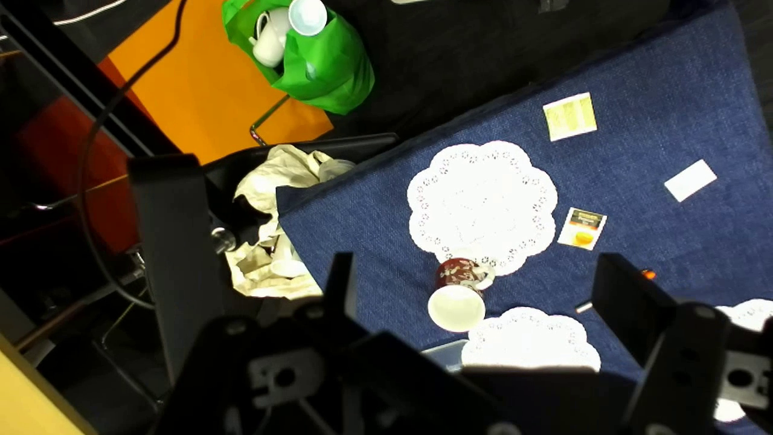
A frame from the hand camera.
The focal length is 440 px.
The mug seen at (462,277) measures 0.080 metres across.
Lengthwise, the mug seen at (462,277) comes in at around 0.124 metres.
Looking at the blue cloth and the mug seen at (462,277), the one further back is the mug.
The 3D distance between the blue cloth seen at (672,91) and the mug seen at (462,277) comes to 0.405 metres.
